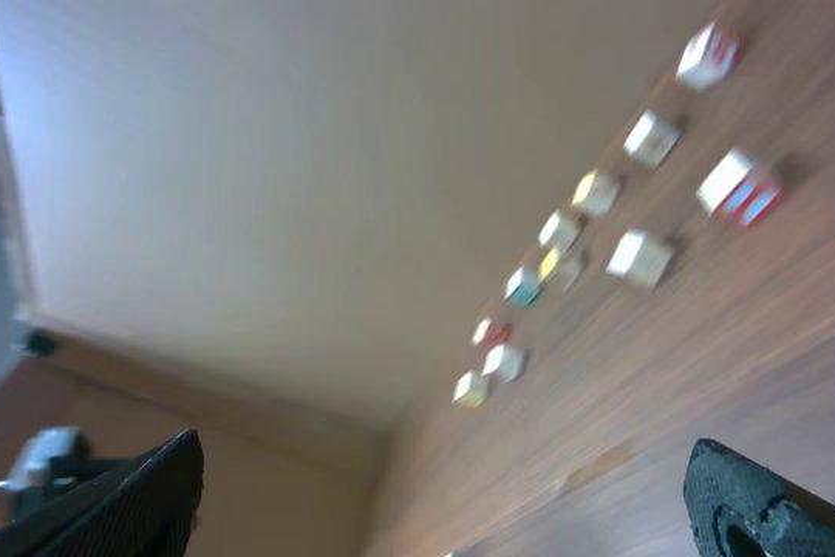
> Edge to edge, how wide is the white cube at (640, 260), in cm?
3.9 cm
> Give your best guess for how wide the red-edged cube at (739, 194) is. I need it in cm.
4.1 cm
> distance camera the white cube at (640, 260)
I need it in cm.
38.0 cm
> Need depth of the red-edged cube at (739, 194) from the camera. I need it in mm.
302 mm
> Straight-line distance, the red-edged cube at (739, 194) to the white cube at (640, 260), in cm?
9.1 cm
